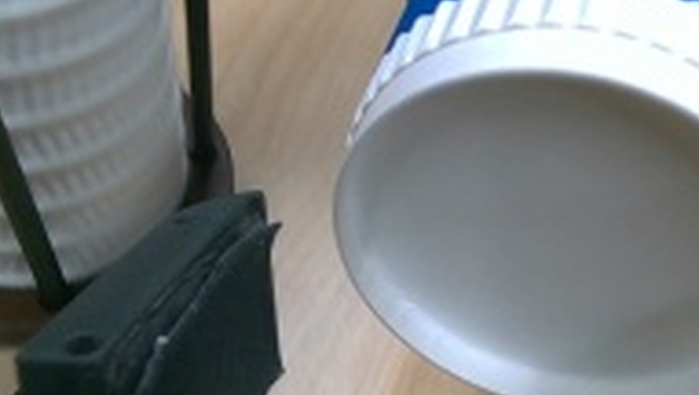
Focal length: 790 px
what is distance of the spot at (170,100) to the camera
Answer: approximately 22.6 centimetres
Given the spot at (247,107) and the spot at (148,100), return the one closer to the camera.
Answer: the spot at (148,100)
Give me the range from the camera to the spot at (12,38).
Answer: approximately 17.1 centimetres
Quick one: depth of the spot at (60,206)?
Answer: approximately 21.0 centimetres
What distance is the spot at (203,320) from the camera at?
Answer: approximately 8.1 centimetres
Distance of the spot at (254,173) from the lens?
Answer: approximately 28.1 centimetres
